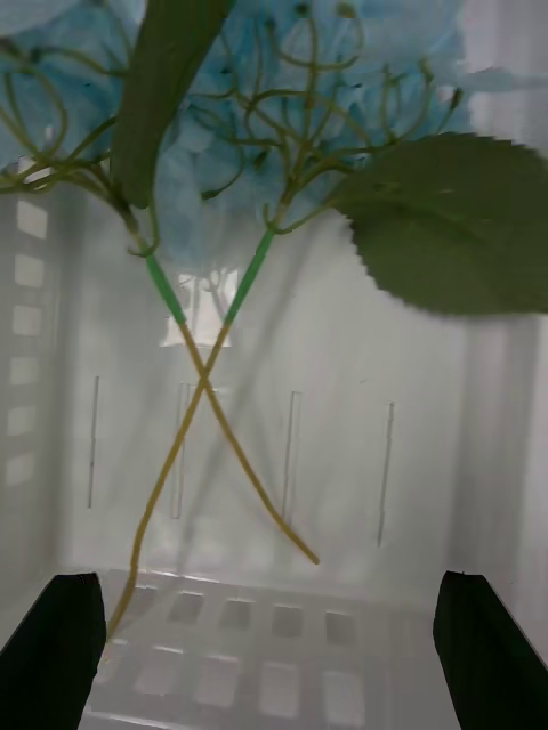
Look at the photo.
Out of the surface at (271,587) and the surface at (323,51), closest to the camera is the surface at (323,51).
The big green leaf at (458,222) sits 20.1 cm from the camera.
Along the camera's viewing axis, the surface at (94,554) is 24.9 cm out.
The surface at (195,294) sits 24.2 cm from the camera.
